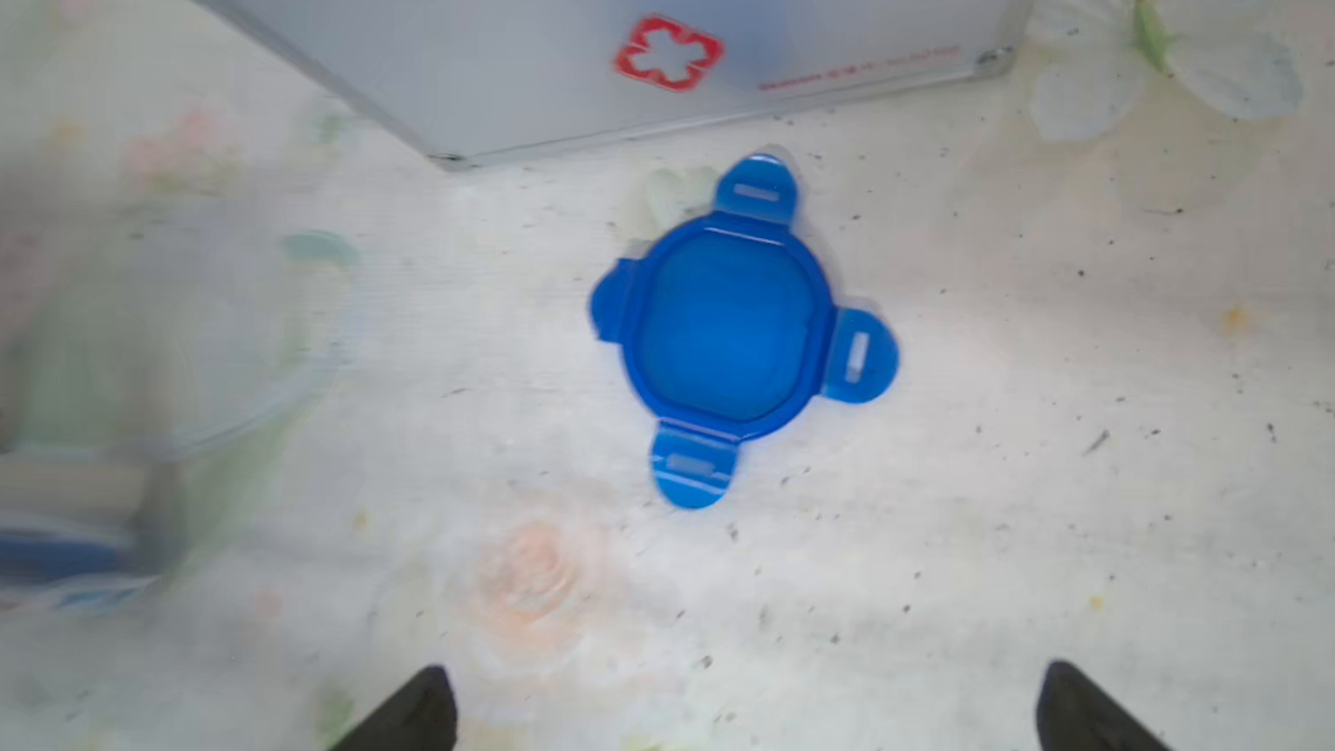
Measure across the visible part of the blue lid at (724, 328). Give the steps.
Actual size ≈ 8.8 cm
Edges: (664, 235), (786, 424)
Size in pixels = √((786 - 664)² + (424 - 235)²) = 225 px
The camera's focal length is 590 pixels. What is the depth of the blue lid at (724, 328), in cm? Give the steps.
Depth = focal length · actual size / size in pixels = 590 · 8.8 / 225 = 23.1 cm
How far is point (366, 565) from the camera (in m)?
0.266
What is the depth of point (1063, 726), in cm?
8.6
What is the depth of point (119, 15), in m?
0.359
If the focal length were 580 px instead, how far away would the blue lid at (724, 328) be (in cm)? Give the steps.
Depth = focal length · actual size / size in pixels = 580 · 8.8 / 225 = 22.7 cm
